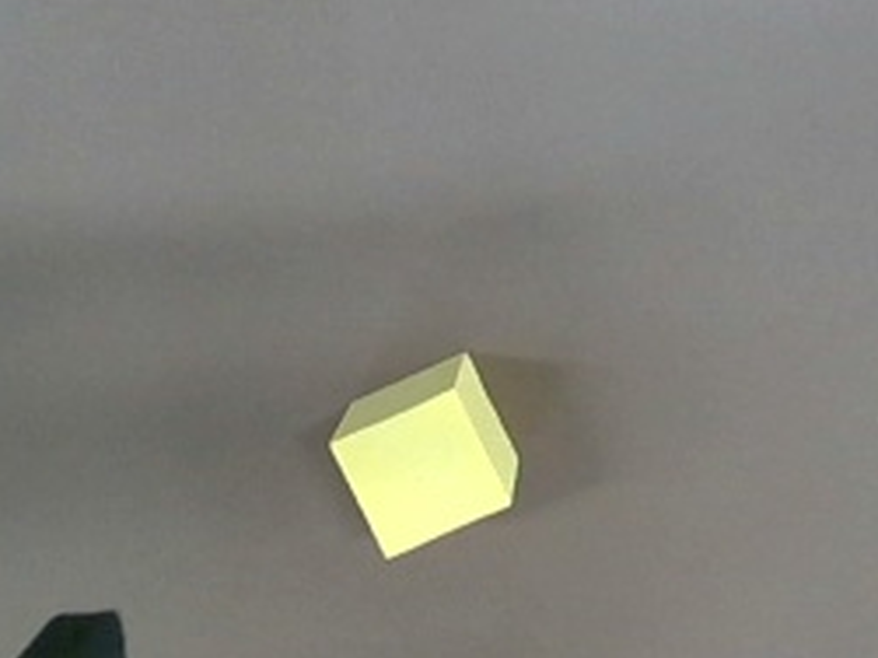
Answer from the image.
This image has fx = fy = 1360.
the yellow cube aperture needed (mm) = 71
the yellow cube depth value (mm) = 598
